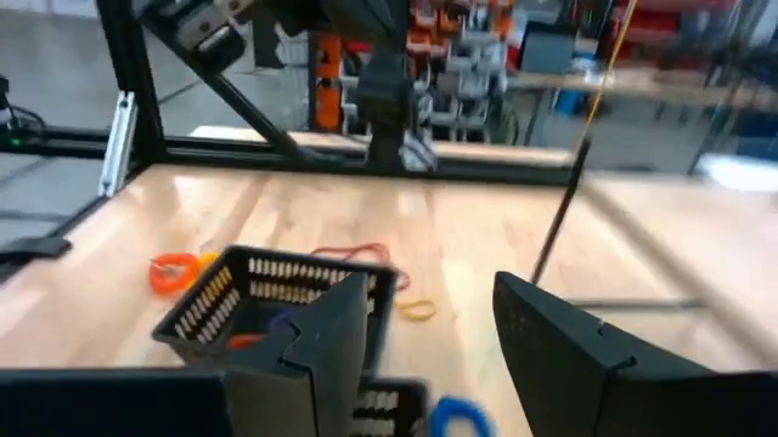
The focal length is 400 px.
> Report fingertip-to-black basket seen at (258, 283) range.
Around 287 mm
